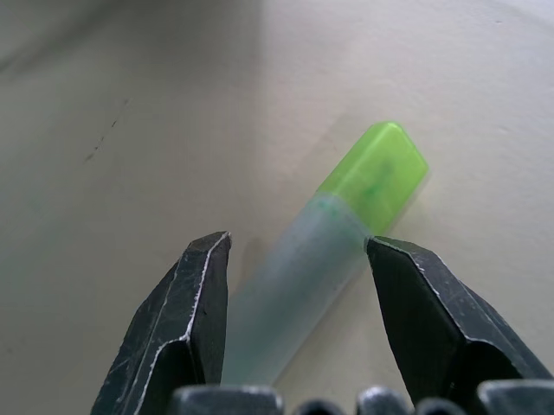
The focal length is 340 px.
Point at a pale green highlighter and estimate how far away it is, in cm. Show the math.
Position in the image: (273, 311)
Opposite edges: (283, 232), (346, 282)
Apparent span = √((346 − 283)² + (282 − 232)²) = 80 px
True span ≈ 2.6 cm
Distance from the camera = focal length × true span / apparent span = 340 × 2.6 / 80 = 11.1 cm
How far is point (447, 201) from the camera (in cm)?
12.6
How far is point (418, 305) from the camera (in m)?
0.070
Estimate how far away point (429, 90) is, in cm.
14.5
